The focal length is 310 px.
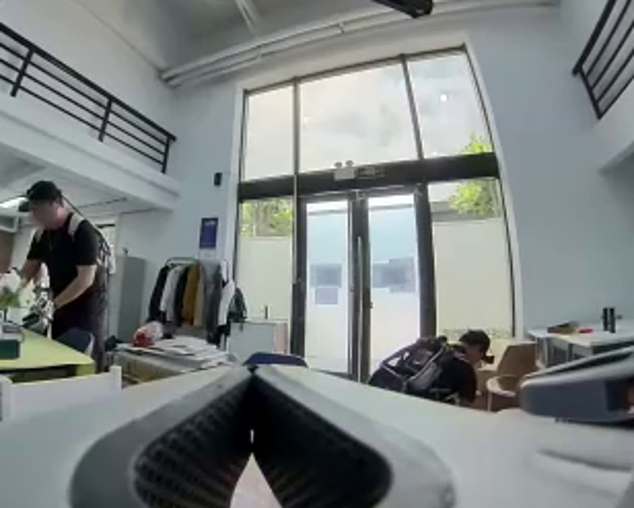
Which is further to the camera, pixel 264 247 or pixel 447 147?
pixel 264 247

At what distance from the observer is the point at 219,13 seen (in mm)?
4218

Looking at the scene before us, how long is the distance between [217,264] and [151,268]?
1.36 meters

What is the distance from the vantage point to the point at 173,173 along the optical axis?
4.53m

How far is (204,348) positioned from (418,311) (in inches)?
96.92

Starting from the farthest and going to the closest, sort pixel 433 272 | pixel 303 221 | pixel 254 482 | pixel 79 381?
1. pixel 303 221
2. pixel 433 272
3. pixel 79 381
4. pixel 254 482

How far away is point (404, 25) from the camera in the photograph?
3780mm

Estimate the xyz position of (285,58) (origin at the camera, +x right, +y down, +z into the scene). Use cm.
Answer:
(-40.1, -300.7, 421.9)

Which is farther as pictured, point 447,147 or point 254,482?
point 447,147

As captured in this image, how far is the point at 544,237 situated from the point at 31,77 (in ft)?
19.62

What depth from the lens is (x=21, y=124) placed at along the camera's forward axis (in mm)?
2045

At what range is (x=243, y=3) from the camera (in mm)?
3553

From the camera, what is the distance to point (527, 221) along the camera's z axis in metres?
3.27

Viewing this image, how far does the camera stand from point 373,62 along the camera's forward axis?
165.00 inches

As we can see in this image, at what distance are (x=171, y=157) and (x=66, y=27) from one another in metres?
2.55

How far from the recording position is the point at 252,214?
4454 millimetres

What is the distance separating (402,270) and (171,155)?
3.96 metres

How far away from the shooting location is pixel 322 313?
4.04 meters

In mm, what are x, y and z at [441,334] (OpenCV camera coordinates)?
(1456, 939, 3603)

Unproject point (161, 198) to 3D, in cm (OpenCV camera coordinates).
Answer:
(-230.0, -81.0, 418.2)

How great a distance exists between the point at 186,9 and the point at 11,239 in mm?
6643

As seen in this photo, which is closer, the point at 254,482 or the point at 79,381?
the point at 254,482

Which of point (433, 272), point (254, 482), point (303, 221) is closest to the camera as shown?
point (254, 482)
